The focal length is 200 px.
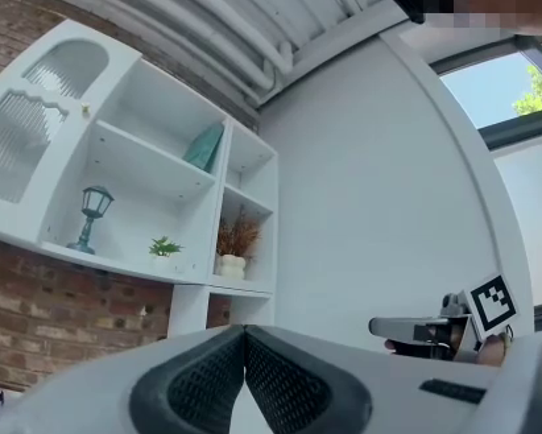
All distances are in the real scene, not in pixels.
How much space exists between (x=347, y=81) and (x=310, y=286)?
1.251 metres

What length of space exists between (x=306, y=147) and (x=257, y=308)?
3.028ft

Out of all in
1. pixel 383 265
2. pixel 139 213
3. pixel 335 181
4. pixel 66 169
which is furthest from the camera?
pixel 335 181

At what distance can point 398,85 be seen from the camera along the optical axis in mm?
879

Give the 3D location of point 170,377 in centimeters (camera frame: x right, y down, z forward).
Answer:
(-3.2, 5.4, 5.0)

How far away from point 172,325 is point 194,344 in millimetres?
640

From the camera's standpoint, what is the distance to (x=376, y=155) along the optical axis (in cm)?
86.4

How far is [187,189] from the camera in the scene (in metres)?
0.665

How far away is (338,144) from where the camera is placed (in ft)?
3.365

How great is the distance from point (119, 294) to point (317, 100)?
4.994 feet

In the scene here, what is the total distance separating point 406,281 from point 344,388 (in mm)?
749

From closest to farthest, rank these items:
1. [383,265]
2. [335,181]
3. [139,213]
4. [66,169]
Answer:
[66,169], [139,213], [383,265], [335,181]

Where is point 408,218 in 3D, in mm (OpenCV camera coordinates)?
(519, 0, 694)

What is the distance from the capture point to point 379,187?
31.83 inches

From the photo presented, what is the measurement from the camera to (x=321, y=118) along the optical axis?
117.2 centimetres

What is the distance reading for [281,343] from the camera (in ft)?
0.279

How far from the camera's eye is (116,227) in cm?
54.6

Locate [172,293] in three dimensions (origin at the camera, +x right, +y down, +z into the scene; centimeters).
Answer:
(-39.5, 31.1, 70.7)

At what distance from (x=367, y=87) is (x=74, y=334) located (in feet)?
5.744

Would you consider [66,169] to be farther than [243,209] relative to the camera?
No

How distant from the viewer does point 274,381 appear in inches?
2.94

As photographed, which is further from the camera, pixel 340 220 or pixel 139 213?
pixel 340 220
